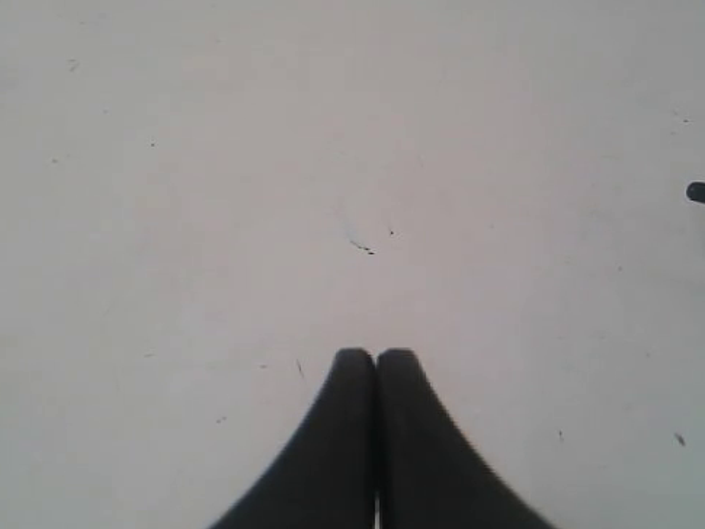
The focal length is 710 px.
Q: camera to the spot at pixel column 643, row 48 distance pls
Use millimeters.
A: approx. 412 mm
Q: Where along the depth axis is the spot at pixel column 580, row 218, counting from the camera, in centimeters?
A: approx. 31.8 cm
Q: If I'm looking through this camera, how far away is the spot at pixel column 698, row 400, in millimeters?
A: approx. 254 mm
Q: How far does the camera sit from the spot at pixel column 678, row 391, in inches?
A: approx. 10.1 in
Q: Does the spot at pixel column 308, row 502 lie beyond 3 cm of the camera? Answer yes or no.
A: yes
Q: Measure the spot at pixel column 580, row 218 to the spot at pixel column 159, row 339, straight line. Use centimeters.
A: approx. 18.8 cm
